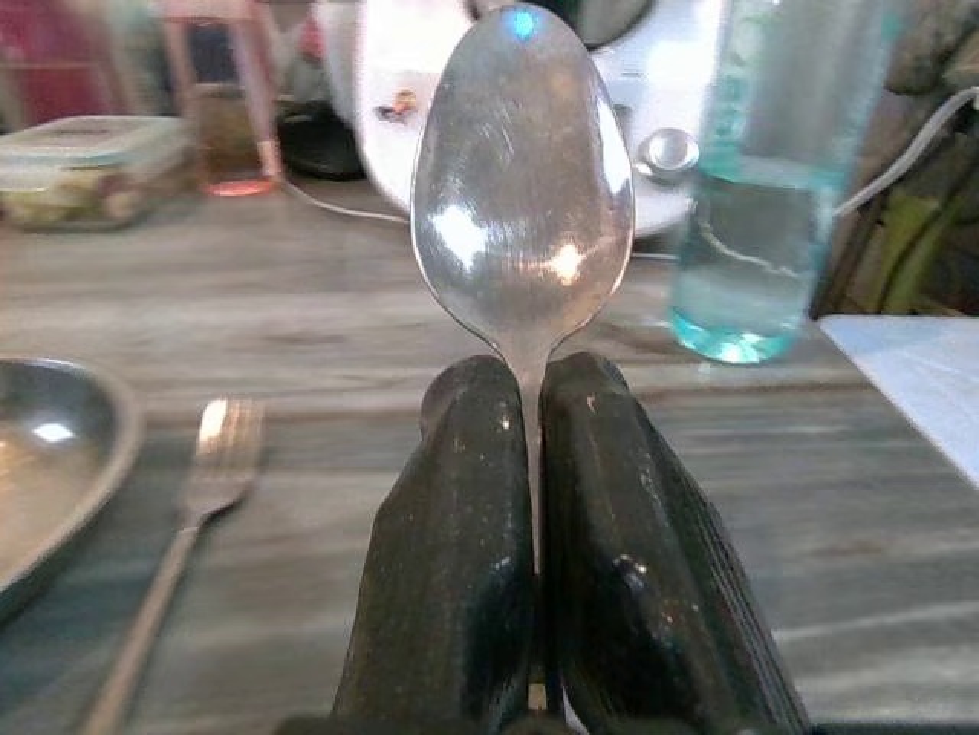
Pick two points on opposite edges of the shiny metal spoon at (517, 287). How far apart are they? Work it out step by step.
Physical size: about 3.5 cm
Edge pixels: (430, 287), (615, 287)
Size in pixels = 615 - 430 = 185 px
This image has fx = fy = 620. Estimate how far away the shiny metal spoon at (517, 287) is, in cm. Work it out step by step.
Depth = focal length * physical size / size in pixels = 620 * 3.5 / 185 = 11.7 cm
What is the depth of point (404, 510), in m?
0.065
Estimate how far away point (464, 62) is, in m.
0.116
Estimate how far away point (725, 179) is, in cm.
27.5
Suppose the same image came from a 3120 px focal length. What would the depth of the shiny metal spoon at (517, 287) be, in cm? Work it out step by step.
Depth = focal length * physical size / size in pixels = 3120 * 3.5 / 185 = 59.0 cm
